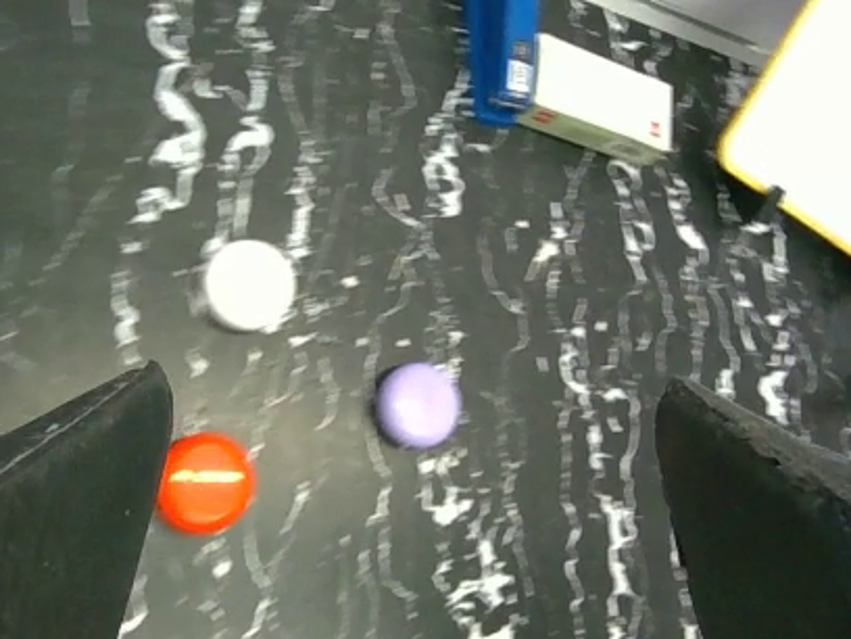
(1) Determine the axial distance between the fingertips and the white puck seen at (251, 272). [cm]
Solution: Roughly 20.9 cm.
(2) Which way, and how far, should the hand shift sideways to be centered on the white puck seen at (251, 272), in cm?
Solution: 9.0 cm left.
